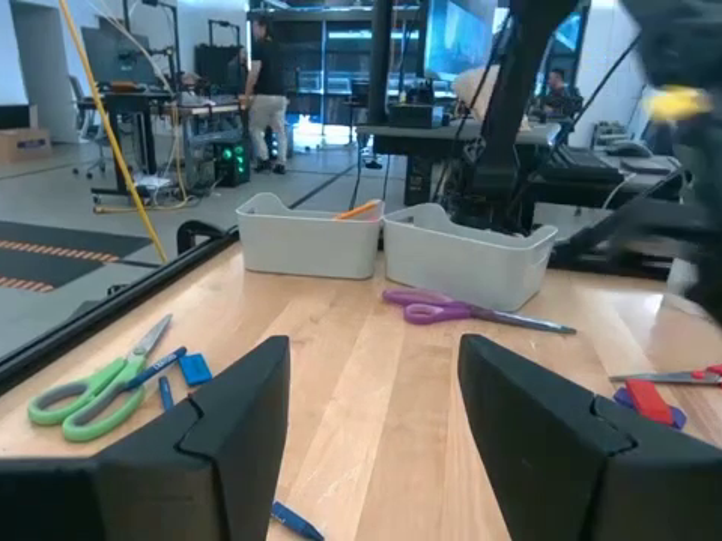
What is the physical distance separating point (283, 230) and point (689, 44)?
439mm

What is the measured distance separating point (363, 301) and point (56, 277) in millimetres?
2724

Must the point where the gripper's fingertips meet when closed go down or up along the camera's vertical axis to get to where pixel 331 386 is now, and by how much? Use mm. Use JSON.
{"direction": "down", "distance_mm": 79}

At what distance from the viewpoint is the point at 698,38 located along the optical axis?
0.32 m

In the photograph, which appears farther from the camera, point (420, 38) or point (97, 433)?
point (420, 38)

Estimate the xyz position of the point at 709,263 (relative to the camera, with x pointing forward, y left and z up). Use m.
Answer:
(0.280, -0.193, 0.004)

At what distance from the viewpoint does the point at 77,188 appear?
467.0 cm

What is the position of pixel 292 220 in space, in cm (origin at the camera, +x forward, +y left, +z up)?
(61.1, 8.7, 6.3)

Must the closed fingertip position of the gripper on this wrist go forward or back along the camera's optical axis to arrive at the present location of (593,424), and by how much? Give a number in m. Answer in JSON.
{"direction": "back", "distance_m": 0.043}

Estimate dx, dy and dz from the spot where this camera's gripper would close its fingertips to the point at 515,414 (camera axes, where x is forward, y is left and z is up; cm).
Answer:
(-2.8, -2.2, -0.4)

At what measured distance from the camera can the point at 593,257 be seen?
71.9 cm

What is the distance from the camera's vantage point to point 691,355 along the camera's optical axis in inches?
19.68

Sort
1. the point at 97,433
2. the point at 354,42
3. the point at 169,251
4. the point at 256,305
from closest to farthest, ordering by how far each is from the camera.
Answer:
the point at 97,433, the point at 256,305, the point at 169,251, the point at 354,42

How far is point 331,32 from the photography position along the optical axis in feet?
15.04

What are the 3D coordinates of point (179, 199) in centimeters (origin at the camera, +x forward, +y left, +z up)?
(432.9, 164.7, 64.7)

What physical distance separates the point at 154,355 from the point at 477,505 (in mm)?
306

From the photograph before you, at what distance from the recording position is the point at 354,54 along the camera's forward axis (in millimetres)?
4654

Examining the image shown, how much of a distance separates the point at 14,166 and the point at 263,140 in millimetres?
3052

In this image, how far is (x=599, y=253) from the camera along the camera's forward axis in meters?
0.72

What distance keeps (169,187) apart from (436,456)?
445.7 centimetres

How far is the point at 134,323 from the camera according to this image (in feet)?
1.64

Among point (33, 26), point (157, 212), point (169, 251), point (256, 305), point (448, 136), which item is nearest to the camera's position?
point (256, 305)

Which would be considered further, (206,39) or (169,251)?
(206,39)

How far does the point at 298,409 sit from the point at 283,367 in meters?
0.31

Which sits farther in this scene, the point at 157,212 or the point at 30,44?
the point at 30,44

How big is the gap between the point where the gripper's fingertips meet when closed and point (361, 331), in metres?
0.40

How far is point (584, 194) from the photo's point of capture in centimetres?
108.0
